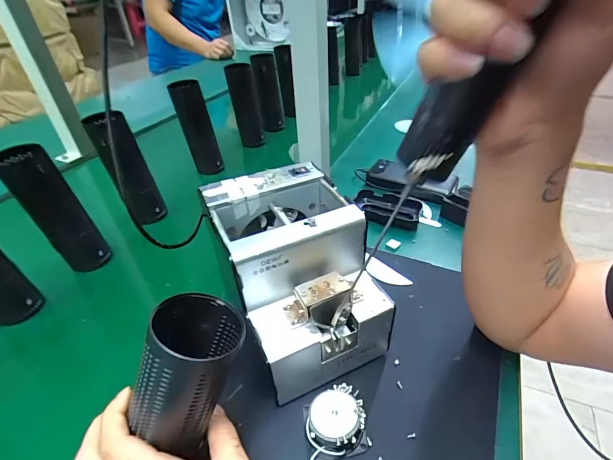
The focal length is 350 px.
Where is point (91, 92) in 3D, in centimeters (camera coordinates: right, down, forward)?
(-113.2, -72.5, 204.3)

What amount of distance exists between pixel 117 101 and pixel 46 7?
105.2cm

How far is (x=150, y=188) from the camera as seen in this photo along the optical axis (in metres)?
0.594

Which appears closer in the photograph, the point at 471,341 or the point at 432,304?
the point at 471,341

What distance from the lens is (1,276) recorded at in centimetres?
43.4

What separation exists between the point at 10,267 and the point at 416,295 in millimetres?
486

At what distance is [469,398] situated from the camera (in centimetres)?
31.8

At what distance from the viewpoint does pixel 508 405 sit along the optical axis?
30.7 centimetres

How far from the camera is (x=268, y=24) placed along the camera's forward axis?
178.2 cm

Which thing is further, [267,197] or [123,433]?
[267,197]

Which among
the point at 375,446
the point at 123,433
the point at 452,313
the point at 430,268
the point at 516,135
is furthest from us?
the point at 430,268

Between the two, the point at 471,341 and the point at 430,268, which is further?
the point at 430,268

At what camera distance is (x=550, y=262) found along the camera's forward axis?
25.5 cm

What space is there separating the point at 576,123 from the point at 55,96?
88.7 cm

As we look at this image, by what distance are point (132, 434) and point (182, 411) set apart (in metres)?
0.031

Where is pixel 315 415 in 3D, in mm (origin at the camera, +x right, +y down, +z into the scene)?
(9, 158, 289)

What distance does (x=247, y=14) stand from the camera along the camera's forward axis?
1.899 m

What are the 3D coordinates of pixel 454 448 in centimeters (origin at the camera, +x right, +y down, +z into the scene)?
(12.9, 19.0, 28.4)

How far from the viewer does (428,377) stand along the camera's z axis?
338mm

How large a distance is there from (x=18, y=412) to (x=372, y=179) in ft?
2.056

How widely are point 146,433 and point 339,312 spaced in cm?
16.3

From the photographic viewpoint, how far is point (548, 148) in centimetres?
19.1

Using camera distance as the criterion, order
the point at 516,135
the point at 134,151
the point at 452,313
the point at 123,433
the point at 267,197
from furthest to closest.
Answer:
1. the point at 134,151
2. the point at 452,313
3. the point at 267,197
4. the point at 123,433
5. the point at 516,135
